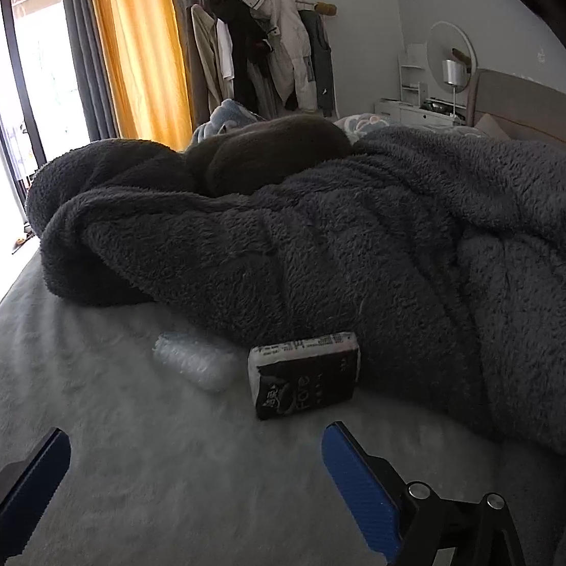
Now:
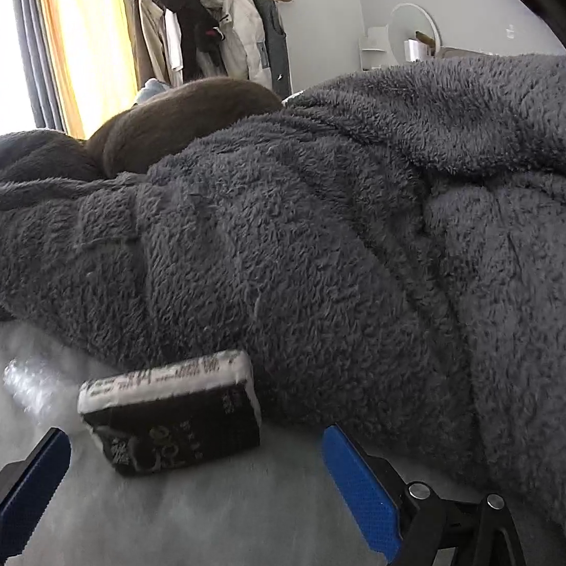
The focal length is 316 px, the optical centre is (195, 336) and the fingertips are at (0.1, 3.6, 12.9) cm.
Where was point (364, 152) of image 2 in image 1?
[419, 202]
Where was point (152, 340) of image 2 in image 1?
[287, 324]
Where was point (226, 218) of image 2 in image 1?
[335, 246]
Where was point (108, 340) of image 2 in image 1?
[252, 322]
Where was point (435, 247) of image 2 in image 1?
[461, 275]
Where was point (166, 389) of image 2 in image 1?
[314, 351]
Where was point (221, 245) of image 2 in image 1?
[335, 265]
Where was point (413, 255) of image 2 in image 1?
[447, 280]
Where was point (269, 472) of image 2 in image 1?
[358, 416]
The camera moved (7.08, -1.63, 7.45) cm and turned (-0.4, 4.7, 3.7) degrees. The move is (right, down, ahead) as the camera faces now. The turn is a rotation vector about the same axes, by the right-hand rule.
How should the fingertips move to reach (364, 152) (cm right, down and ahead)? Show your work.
Match in image 1: (419, 202)
Lens distortion: too large to triangulate
Estimated depth ≈ 16.8 cm
Right of the camera ≈ 11.7 cm
Down from the camera ≈ -12.7 cm
From the fingertips = (right, down, depth) − fingertips = (11.7, -12.7, 16.8) − (0.1, 3.6, 12.9) = (11.6, -16.3, 3.9) cm
Would the fingertips close on that exact spot? no
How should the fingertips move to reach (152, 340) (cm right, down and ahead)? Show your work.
Match in image 1: (287, 324)
Lens distortion: small
Without the rotation = (287, 324) rotated by (0.4, -4.7, -3.7) degrees = (259, 317)
Parallax in x = 259 − 152 = 107 px
Pixels from centre = 259 − 195 = 64 px
Depth = (focal length × move right − pixels from centre × move ahead) ÷ parallax = (316 × 7.08 − 64 × 7.45) ÷ 107 = (2237.28 − 476.8) ÷ 107 = 1760.48 ÷ 107 = 16.5 cm
Right of the camera = (x − centre x) × depth ÷ focal length = (152 − 195) × 16.5 ÷ 316 = -2.2 cm
Down from the camera = (y − centre y) × depth ÷ focal length = (340 − 336) × 16.5 ÷ 316 = 0.2 cm
From the fingertips = (right, down, depth) − fingertips = (-2.2, 0.2, 16.5) − (0.1, 3.6, 12.9) = (-2.3, -3.4, 3.6) cm
Would the fingertips close on that exact spot? no
